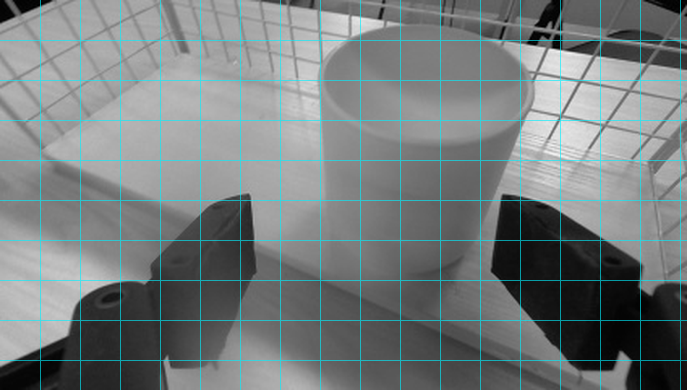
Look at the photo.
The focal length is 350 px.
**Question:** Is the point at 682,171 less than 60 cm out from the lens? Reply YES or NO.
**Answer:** YES

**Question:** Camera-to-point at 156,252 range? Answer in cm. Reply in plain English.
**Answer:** Around 21.4 cm.

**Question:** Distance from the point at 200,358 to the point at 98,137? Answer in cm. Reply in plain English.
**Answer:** Best guess: 25.8 cm.

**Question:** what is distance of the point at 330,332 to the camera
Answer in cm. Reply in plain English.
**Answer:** About 18.0 cm from the camera.

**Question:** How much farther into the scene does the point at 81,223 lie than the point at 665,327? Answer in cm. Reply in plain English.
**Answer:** My estimate is 17.4 cm.

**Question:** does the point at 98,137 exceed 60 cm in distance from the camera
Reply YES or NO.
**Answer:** NO

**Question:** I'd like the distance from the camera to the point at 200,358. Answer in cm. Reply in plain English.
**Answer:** Around 7.1 cm.

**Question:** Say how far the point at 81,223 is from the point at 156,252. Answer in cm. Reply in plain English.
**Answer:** Looks like 6.4 cm.

